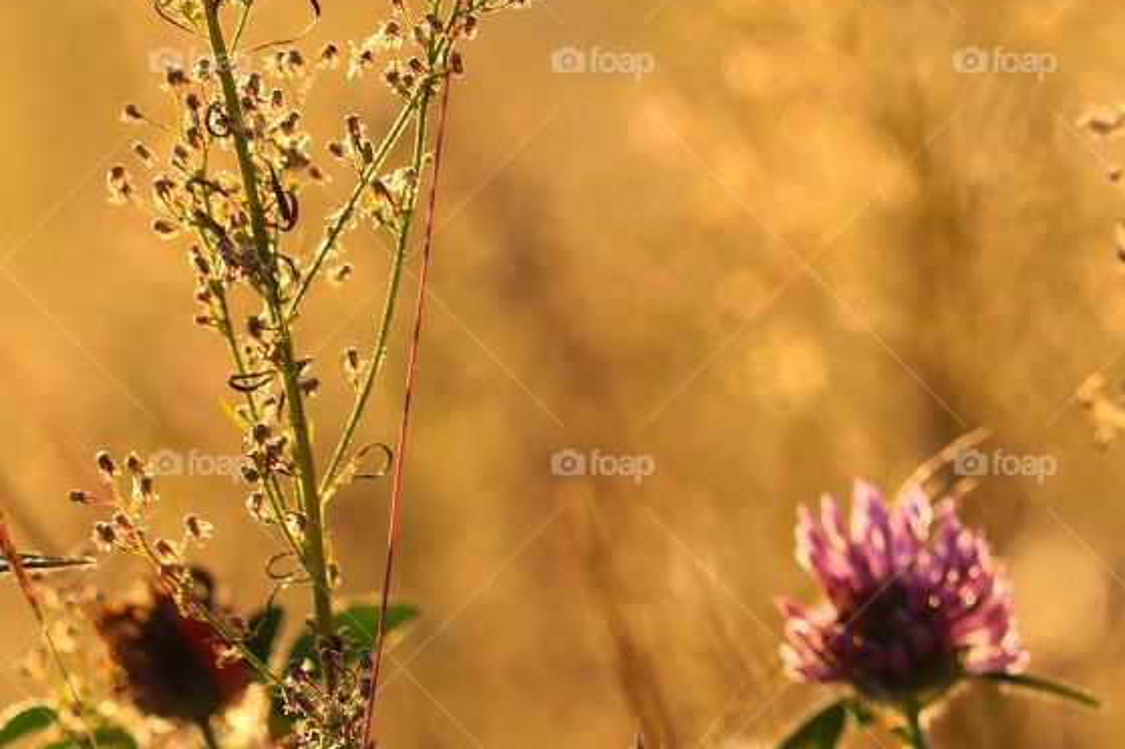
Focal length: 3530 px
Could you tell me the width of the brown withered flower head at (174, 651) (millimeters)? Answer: 17 mm
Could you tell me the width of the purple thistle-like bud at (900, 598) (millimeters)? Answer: 26 mm
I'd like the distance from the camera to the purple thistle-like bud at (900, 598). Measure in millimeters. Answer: 438 mm
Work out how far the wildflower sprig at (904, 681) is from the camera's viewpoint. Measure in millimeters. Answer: 435 mm
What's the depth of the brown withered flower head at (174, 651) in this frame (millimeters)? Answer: 422 mm
